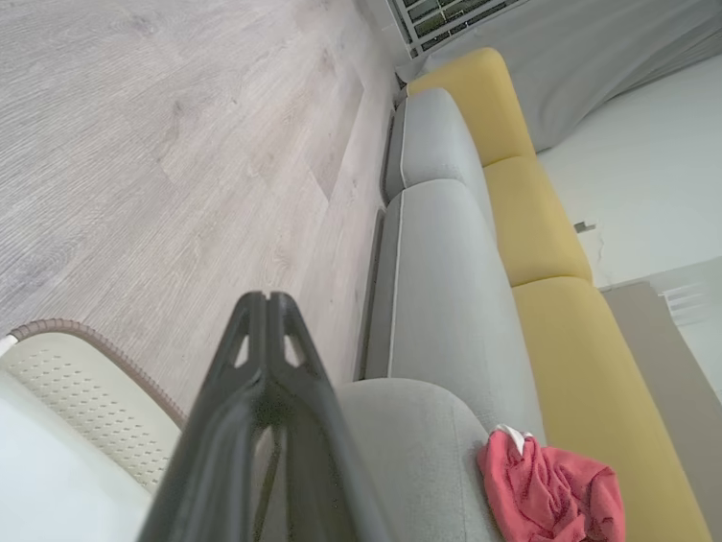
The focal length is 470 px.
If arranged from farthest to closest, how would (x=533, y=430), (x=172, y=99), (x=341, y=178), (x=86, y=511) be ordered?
(x=341, y=178) → (x=533, y=430) → (x=172, y=99) → (x=86, y=511)

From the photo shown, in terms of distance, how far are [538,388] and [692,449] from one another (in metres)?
0.488

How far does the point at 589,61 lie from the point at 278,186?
3136 millimetres

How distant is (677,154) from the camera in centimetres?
293.6

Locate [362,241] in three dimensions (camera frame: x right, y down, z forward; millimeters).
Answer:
(0, -106, 1639)

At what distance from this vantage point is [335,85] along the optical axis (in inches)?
75.87

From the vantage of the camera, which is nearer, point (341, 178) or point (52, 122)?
point (52, 122)

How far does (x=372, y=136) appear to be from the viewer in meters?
2.255

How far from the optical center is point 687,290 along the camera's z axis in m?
2.350

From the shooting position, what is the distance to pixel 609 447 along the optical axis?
146.0cm

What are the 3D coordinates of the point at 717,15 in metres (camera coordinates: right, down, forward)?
(2.359, -1.699, 3.333)

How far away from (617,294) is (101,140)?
7.351 feet

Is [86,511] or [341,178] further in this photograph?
[341,178]

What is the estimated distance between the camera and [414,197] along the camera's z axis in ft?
6.033

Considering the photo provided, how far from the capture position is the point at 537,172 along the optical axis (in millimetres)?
2853

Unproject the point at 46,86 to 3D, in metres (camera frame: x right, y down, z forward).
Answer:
(-0.437, -0.259, 0.574)

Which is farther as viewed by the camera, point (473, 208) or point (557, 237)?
point (557, 237)

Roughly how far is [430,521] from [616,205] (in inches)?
104.32

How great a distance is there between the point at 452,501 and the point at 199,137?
759 millimetres

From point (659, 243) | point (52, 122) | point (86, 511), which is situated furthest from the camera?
point (659, 243)

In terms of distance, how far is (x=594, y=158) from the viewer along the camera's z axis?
3238mm

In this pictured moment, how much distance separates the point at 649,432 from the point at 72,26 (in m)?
1.734

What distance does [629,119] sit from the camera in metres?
3.446
